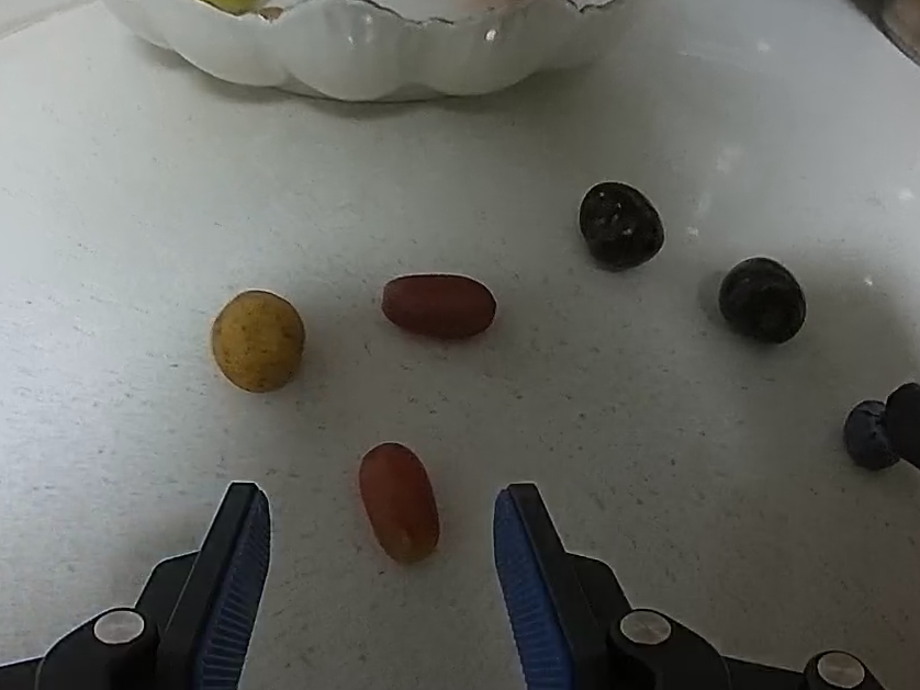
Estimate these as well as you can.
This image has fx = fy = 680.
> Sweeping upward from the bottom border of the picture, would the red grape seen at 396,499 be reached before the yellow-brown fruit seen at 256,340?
Yes
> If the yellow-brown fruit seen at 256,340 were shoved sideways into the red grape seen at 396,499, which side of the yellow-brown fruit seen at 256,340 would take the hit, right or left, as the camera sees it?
Right
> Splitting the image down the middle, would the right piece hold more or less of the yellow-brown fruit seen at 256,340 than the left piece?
Less
